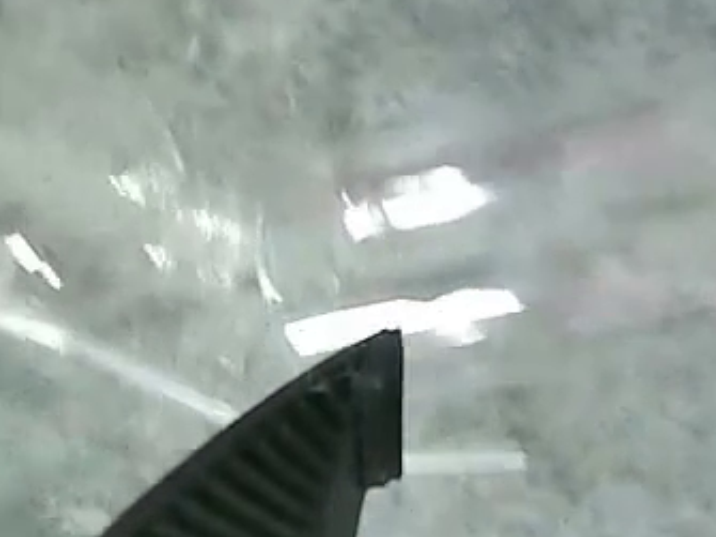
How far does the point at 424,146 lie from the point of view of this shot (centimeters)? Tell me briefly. Close to 17.8 cm.
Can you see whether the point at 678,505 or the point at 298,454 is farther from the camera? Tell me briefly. The point at 678,505 sits farther back.
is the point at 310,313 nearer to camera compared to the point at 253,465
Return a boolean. False
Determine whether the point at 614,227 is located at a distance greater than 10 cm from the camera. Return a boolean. True
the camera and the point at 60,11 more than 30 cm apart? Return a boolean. False
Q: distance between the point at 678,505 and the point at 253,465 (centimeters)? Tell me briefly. Looks like 11.8 cm.
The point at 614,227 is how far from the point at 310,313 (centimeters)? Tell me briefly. roughly 6.3 cm
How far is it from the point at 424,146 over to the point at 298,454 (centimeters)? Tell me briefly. 8.3 cm
